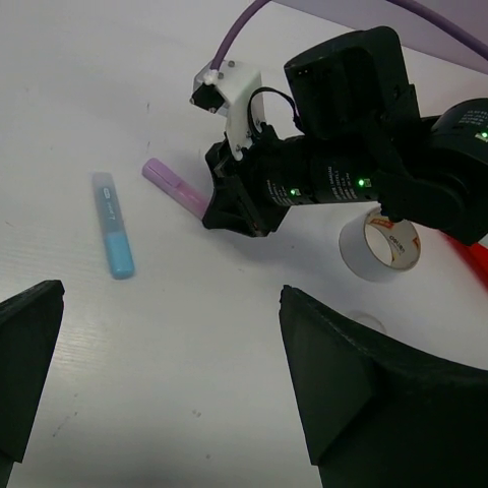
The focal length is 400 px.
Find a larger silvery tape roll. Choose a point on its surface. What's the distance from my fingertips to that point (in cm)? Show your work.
Where the fingertips would meet: at (168, 292), depth ≈ 14.9 cm
Larger silvery tape roll: at (401, 234), depth ≈ 50.5 cm
Ahead = object depth - fingertip depth = 50.5 - 14.9 = 35.6 cm
Right of the fingertips ≈ 28.1 cm
Down from the fingertips ≈ -3.4 cm
Distance = √(ahead² + right² + down²) = √(35.6² + 28.1² + (-3.4)²) = 45.5 cm
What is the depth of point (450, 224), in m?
0.249
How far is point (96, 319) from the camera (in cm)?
39.4
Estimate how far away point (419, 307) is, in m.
0.506
